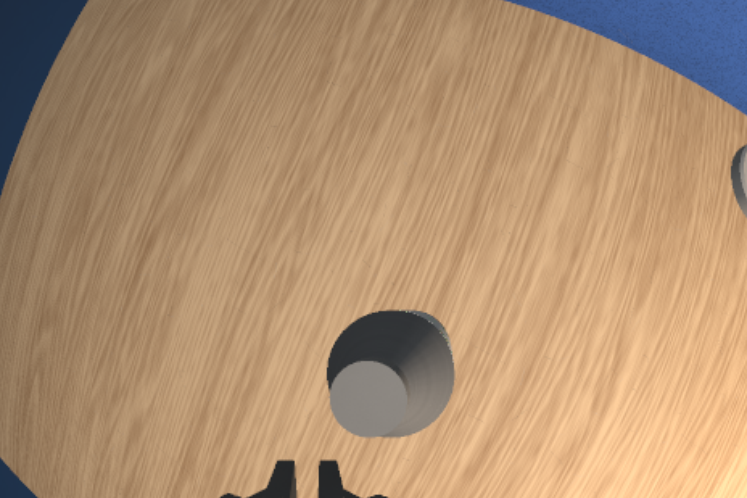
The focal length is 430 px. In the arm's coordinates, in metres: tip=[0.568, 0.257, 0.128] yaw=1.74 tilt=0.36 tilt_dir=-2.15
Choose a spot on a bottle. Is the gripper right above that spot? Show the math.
Bottle: at (379, 385)
Where the gripper would land: (384, 389)
Error right in the picture ≈ 0.028 m
Error up in the picture ≈ 0.039 m
Picture right, in the arm's axes = (cos(yaw), sin(yaw)) = (cos(1.74), sin(1.74)) = (-0.168, 0.986)
Picture up, in the arm's axes = (-sin(yaw), cos(yaw)) = (-0.986, -0.168)
Move = error right × picture right + error up × picture up = 0.028 × (-0.168, 0.986) + 0.039 × (-0.986, -0.168) = (-0.043, 0.021) m
Goal = tip + move = (0.568, 0.257) + (-0.043, 0.021) = (0.525, 0.278) m
Distance to move = √((-0.043)² + 0.021²) = 0.048 m
Lined up (within 0.02 m)? 0.048 ≥ 0.02, so no
